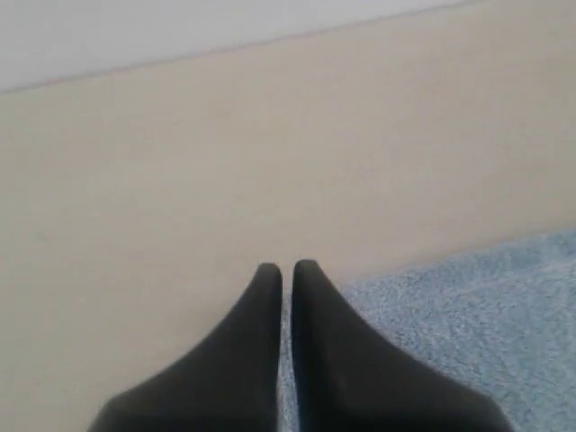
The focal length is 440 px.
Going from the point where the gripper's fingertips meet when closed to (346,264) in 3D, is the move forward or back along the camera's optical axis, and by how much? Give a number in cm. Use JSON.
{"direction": "forward", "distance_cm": 16.9}

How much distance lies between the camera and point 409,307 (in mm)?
268

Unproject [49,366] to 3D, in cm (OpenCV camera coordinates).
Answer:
(-14.9, 10.8, 28.2)

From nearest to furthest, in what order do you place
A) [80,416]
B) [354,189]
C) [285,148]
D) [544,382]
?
[544,382], [80,416], [354,189], [285,148]

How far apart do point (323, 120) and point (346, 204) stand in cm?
8.1

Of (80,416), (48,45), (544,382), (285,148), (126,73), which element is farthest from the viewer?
(126,73)

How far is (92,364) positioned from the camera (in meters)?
0.279

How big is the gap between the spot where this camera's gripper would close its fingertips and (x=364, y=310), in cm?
16.2

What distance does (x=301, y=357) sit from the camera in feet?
0.305

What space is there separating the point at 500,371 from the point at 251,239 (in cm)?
16.8

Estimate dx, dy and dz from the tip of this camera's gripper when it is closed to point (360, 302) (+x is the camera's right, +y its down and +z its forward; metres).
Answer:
(0.044, 0.034, 0.154)

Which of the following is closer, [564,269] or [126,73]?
[564,269]

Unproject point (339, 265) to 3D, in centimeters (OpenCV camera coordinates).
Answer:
(3.5, 4.6, 28.8)

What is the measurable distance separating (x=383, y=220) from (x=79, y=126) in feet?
0.902

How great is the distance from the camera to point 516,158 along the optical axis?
12.23 inches

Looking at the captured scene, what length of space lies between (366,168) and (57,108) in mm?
287

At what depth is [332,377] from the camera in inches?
2.49

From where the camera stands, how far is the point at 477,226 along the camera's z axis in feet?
0.948

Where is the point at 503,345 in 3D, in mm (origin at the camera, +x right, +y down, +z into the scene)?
(121, 83, 250)

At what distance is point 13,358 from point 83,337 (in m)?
0.047

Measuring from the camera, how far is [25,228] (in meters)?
0.343

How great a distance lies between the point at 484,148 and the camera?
0.319m

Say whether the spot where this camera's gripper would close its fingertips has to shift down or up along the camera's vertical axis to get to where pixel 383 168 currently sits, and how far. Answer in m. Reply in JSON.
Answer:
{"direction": "up", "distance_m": 0.052}

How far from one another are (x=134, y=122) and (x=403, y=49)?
0.240 meters

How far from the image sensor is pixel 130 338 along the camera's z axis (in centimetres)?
28.4

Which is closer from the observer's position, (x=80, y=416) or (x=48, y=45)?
(x=80, y=416)
